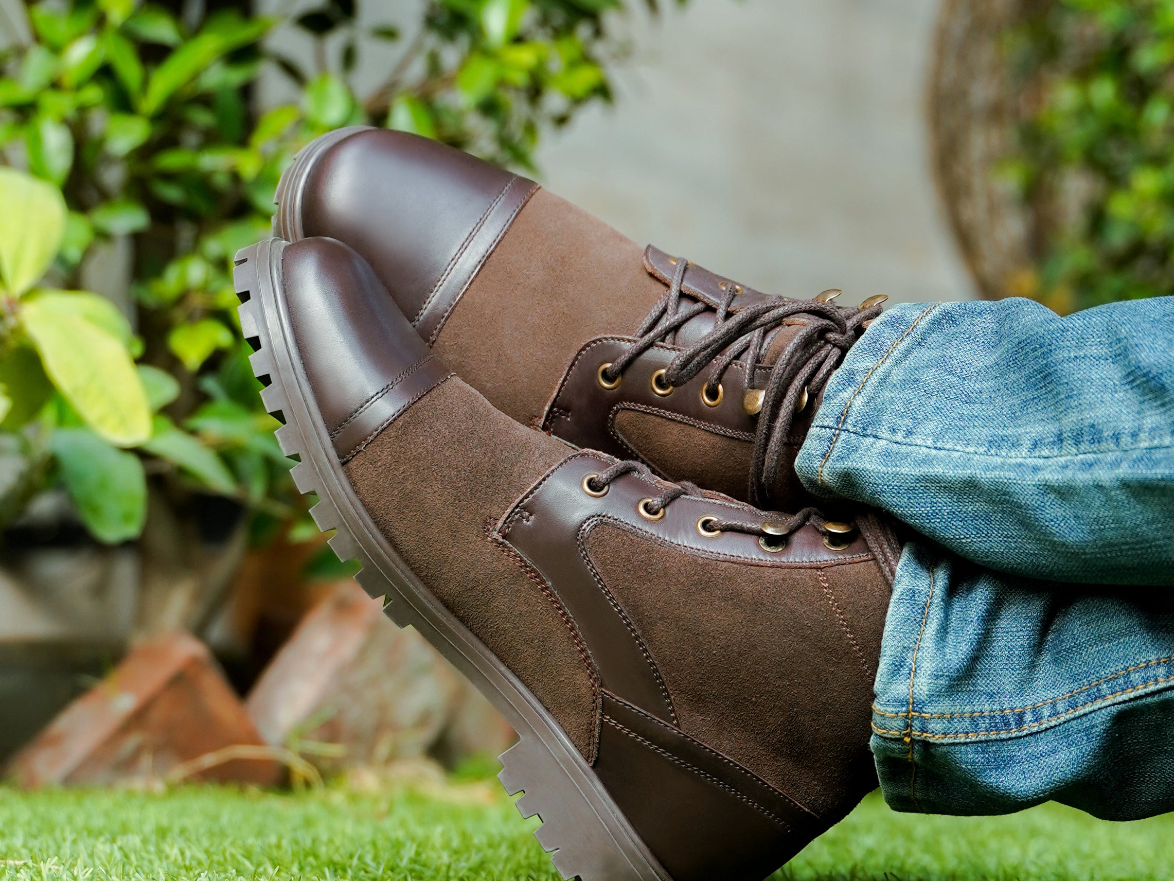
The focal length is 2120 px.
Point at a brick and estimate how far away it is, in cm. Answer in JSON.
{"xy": [149, 727], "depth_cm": 116.3}
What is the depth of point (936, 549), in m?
0.744
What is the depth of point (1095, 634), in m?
0.726
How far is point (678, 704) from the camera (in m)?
0.752
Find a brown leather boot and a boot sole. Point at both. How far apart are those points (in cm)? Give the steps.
Brown leather boot: pixel (585, 598), depth ~ 75.5 cm
Boot sole: pixel (406, 600), depth ~ 76.5 cm
Gap in the image plane ~ 6.5 cm
Depth gap = 76.5 - 75.5 = 1.0 cm
Straight-line distance = sqrt(gap in the image plane**2 + depth gap**2) = sqrt(6.5**2 + 1.0**2) = 6.6 cm
